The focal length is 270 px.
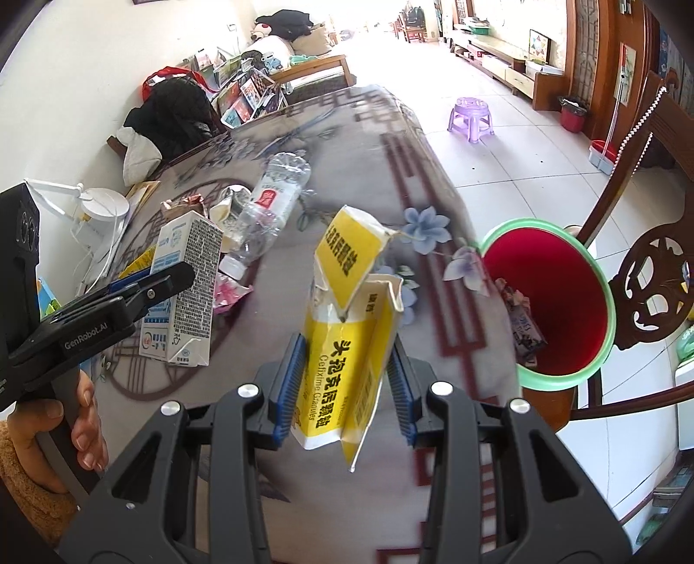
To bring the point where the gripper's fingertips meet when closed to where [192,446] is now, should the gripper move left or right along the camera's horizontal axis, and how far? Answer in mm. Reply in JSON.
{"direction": "left", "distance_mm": 48}

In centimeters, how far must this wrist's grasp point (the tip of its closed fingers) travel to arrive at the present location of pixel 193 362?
10.7

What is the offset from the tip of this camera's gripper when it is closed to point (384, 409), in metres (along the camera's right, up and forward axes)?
(0.031, -0.077, 0.069)

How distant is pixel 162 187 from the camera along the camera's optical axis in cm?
56.1

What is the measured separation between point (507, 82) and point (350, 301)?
9.398 ft

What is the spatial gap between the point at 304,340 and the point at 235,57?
1992 mm

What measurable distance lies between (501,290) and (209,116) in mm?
1065

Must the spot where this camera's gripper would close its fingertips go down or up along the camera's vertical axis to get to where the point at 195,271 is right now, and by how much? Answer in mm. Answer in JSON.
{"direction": "up", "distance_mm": 37}

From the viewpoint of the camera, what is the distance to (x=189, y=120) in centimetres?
70.7

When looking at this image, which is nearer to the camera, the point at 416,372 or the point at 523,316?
the point at 416,372

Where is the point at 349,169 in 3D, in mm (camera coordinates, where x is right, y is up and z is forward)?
(6, 148, 365)

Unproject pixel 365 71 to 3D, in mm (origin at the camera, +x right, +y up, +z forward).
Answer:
(236, 2378, 2514)

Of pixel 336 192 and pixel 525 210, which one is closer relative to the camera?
pixel 336 192

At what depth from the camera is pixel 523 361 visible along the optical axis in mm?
375

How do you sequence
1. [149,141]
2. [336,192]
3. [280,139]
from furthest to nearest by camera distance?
[149,141], [280,139], [336,192]

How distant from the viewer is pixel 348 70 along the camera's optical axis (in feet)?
4.869

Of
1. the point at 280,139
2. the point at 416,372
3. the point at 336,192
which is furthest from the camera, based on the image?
the point at 280,139

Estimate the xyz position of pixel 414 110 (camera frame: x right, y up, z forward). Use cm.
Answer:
(54.4, 125.8, 176.2)

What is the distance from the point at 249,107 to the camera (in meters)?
1.212

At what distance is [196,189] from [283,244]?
31.7 cm

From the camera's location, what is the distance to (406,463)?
16.9 cm

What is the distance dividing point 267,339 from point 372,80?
2.924 meters

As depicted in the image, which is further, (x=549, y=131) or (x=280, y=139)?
(x=549, y=131)

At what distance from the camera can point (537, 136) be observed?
1.337 meters

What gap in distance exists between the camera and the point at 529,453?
0.043 m

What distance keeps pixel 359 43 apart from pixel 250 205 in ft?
16.590

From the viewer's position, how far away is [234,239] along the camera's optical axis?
0.329 meters
